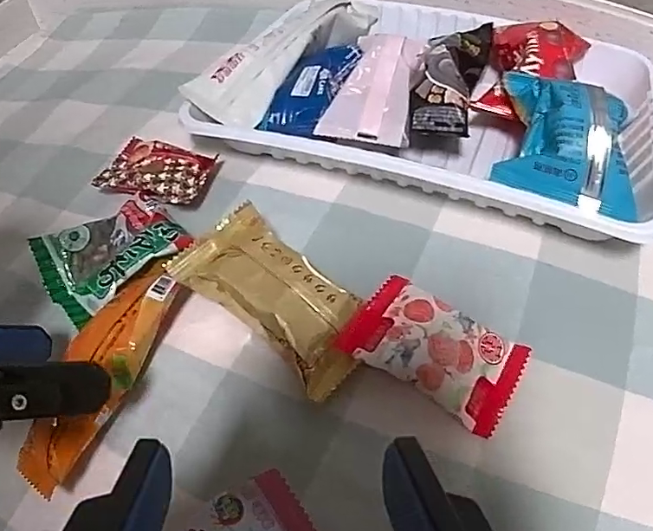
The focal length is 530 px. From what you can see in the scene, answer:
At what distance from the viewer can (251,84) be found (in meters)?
0.31

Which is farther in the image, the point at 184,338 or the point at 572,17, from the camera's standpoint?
the point at 572,17

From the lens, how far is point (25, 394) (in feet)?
0.47

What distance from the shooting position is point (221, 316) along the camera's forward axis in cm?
23.9

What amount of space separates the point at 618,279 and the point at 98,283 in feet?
0.84

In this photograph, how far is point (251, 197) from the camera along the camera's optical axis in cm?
29.0

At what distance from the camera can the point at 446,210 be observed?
271 millimetres

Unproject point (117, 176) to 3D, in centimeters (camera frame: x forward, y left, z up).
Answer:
(29.5, 12.3, 5.5)

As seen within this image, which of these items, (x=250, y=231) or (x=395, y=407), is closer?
(x=395, y=407)

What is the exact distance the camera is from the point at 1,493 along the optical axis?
0.608ft

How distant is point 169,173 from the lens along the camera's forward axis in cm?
28.4

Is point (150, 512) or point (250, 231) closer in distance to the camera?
point (150, 512)

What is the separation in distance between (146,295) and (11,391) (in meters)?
0.09

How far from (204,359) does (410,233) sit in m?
0.12

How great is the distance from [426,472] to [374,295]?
0.13m

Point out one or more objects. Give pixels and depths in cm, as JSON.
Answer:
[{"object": "long orange packet", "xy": [123, 327], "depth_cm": 21.0}, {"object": "green packet", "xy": [107, 267], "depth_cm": 24.7}, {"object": "red-and-white packet", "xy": [434, 357], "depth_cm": 20.0}, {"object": "white tray", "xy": [649, 226], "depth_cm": 21.3}, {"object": "gold packet", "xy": [273, 294], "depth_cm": 21.8}, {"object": "red starry packet", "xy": [157, 170], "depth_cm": 28.9}]

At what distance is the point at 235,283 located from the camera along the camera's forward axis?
8.74 inches

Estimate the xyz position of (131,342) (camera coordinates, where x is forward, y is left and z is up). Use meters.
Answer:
(0.208, 0.081, -0.031)
